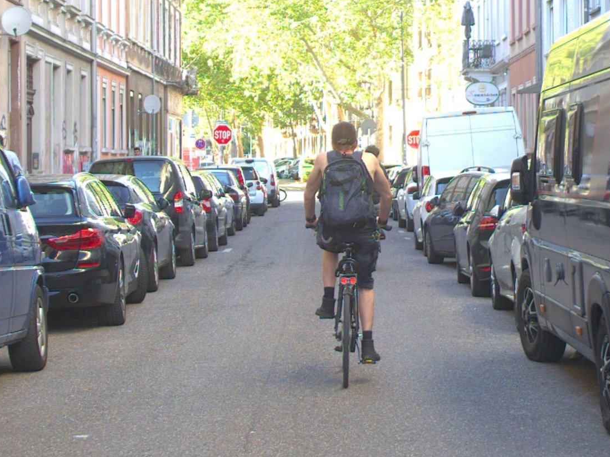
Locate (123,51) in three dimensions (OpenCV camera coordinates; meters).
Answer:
(-5.03, -4.89, 53.02)

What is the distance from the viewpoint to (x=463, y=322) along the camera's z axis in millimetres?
18258

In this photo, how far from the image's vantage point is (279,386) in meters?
12.9

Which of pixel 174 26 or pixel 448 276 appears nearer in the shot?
pixel 448 276

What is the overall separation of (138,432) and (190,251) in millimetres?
15195

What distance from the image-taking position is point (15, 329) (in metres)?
12.8

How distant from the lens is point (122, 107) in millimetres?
53896

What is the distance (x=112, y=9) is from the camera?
50.4 meters

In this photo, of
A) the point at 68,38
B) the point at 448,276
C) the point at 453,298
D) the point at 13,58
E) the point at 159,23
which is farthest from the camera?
the point at 159,23

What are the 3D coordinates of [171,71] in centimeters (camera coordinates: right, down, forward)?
(-467, -544, 6655)

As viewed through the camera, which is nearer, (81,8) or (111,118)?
(81,8)

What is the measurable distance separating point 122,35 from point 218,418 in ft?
139

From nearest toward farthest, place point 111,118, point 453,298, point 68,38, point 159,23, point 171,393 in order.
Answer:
point 171,393 → point 453,298 → point 68,38 → point 111,118 → point 159,23

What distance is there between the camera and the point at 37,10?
120 ft

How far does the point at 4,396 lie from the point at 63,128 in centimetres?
2976

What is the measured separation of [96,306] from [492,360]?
15.2ft

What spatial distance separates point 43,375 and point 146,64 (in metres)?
45.7

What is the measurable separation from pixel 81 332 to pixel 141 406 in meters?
5.53

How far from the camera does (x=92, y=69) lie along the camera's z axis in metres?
47.2

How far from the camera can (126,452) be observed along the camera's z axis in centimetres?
1015

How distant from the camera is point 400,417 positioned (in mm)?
11363

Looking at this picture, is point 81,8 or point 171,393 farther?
point 81,8

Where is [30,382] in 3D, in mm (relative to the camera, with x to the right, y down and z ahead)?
(-1947, 1089, 13618)
